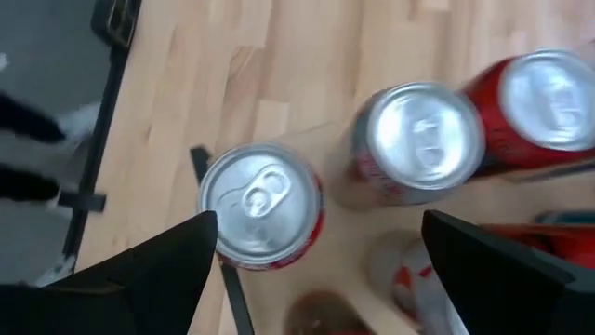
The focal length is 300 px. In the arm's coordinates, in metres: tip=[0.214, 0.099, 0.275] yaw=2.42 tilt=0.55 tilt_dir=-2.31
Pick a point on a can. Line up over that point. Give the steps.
Can: at (532, 93)
Going straight down, the gripper lands at: (318, 222)
Gap right in the picture ≈ 0.108 m
Gap up in the picture ≈ 0.063 m
Picture right, in the arm's axes = (cos(yaw), sin(yaw)) = (cos(2.42), sin(2.42)) = (-0.751, 0.661)
Picture up, in the arm's axes = (-sin(yaw), cos(yaw)) = (-0.661, -0.751)
Move = gap right × picture right + gap up × picture up = 0.108 × (-0.751, 0.661) + 0.063 × (-0.661, -0.751) = (-0.123, 0.024) m
New position = tip + move = (0.214, 0.099) + (-0.123, 0.024) = (0.091, 0.123) m
Length of the move = √((-0.123)² + 0.024²) = 0.125 m
Lined up to begin with (within 0.02 m)? 0.125 ≥ 0.02, so no
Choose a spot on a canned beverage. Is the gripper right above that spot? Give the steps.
Canned beverage: at (261, 187)
Going straight down, the gripper lands at: (318, 222)
Gap right in the picture ≈ -0.025 m
Gap up in the picture ≈ 0.015 m
Picture right, in the arm's axes = (cos(yaw), sin(yaw)) = (cos(2.42), sin(2.42)) = (-0.751, 0.661)
Picture up, in the arm's axes = (-sin(yaw), cos(yaw)) = (-0.661, -0.751)
Move = gap right × picture right + gap up × picture up = -0.025 × (-0.751, 0.661) + 0.015 × (-0.661, -0.751) = (0.009, -0.028) m
New position = tip + move = (0.214, 0.099) + (0.009, -0.028) = (0.223, 0.071) m
Length of the move = √(0.009² + (-0.028)²) = 0.029 m
Lined up (within 0.02 m)? 0.029 ≥ 0.02, so no
